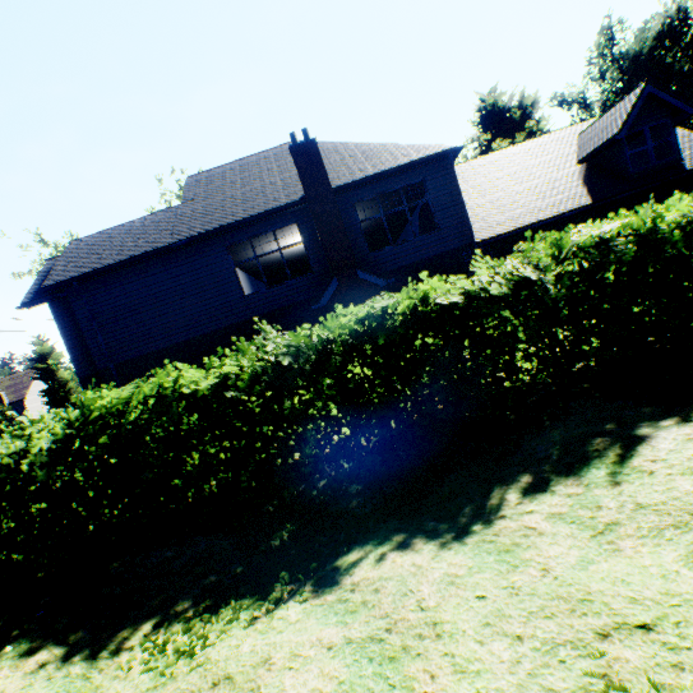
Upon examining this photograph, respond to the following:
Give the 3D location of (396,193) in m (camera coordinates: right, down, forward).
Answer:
(2.13, -6.50, 17.79)

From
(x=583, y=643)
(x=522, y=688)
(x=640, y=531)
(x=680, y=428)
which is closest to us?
(x=522, y=688)

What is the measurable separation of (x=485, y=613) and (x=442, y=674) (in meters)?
0.59

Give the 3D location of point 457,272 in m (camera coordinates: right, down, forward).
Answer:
(4.25, -2.81, 15.71)

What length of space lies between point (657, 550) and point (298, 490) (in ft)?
14.7

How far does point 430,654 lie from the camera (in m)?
2.69

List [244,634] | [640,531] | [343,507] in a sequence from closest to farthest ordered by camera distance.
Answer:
[640,531], [244,634], [343,507]

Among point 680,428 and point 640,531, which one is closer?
point 640,531

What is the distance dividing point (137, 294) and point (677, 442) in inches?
648

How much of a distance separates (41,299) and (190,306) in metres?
5.37

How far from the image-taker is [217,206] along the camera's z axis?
16.9 meters

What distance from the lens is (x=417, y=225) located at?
73.9 feet

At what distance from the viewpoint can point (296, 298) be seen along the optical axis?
1571 cm

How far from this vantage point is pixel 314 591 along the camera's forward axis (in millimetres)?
3916

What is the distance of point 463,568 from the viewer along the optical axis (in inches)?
135

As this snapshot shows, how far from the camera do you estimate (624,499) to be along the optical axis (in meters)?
3.55

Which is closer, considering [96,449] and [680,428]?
[680,428]

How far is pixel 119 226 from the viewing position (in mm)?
18049

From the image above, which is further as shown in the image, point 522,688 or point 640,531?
point 640,531

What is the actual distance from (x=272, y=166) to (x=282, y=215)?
14.4 ft

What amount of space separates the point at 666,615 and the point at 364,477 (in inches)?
164

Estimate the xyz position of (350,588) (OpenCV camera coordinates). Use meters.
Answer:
(0.04, 2.28, 3.71)

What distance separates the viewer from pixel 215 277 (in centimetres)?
1567
